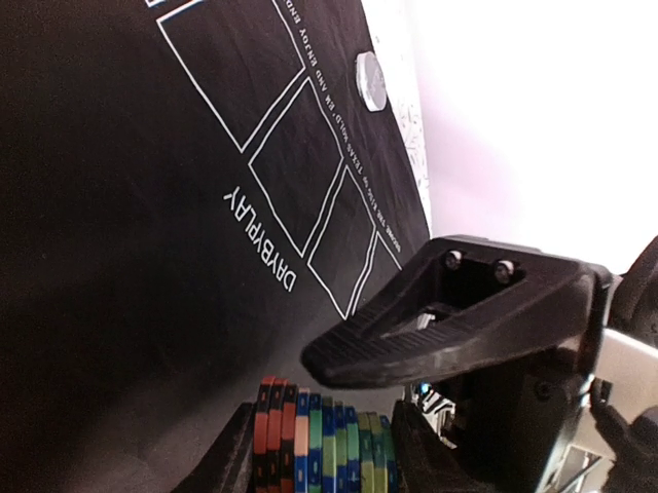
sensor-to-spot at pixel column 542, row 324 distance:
7.7 cm.
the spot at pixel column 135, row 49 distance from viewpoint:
9.9 cm.
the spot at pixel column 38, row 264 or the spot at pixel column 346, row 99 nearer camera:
The spot at pixel column 38, row 264.
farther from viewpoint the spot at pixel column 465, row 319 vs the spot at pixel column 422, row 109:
The spot at pixel column 422, row 109.
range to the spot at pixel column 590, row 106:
48.4 cm.
